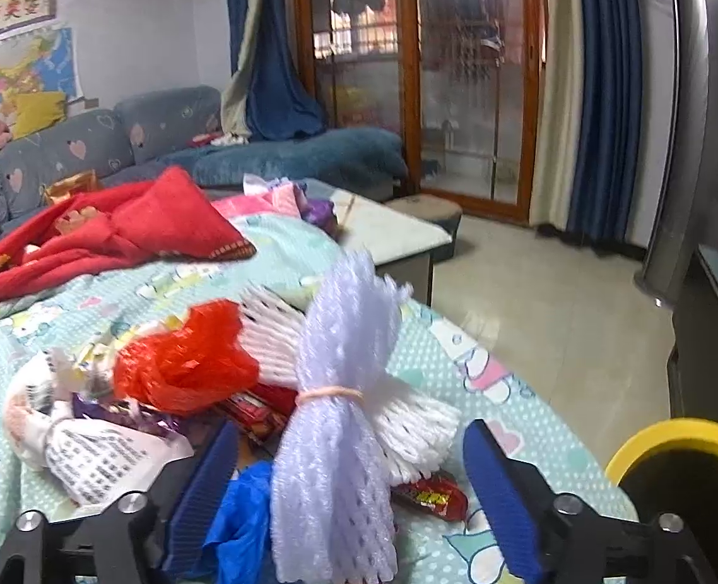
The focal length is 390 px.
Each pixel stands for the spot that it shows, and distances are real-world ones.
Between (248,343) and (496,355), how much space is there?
3.440ft

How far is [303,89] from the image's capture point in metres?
2.396

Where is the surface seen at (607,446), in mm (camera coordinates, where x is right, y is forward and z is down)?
(643, 785, 379)

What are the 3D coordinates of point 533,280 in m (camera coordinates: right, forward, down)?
(0.740, 1.530, -0.062)

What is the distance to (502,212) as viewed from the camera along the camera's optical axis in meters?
2.132

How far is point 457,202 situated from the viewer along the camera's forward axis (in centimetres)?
234.2

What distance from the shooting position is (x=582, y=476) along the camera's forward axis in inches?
6.84

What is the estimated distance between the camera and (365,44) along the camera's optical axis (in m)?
2.225

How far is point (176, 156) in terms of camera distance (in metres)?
2.136

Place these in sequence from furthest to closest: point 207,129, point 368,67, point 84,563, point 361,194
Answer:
point 207,129, point 368,67, point 361,194, point 84,563

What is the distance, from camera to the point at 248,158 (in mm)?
1783

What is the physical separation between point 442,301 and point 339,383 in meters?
1.282

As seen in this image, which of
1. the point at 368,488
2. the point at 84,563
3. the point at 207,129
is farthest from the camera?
the point at 207,129

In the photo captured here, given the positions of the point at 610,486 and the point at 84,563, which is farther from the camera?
the point at 610,486

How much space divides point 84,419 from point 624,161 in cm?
206.9

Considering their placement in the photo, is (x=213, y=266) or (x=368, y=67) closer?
(x=213, y=266)

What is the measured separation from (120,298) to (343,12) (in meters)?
2.667

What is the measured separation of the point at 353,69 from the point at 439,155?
85.7cm

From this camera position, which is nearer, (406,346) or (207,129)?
(406,346)

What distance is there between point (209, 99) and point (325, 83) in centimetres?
95.8

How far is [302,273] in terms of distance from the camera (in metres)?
0.391

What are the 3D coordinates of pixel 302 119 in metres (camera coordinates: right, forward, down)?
(-0.356, 2.310, -1.122)

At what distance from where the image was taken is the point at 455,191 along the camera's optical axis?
7.885 ft
